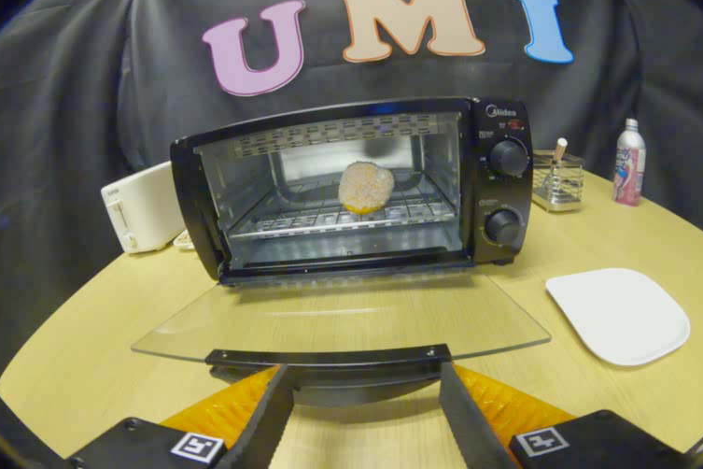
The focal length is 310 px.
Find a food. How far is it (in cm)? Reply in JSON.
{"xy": [368, 182], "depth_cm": 30.5}
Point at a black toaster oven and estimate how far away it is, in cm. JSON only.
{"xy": [273, 229], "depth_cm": 33.8}
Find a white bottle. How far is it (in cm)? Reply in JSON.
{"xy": [621, 191], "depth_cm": 45.0}
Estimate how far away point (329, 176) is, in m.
0.488
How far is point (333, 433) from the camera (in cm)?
16.9
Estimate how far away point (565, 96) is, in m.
0.605
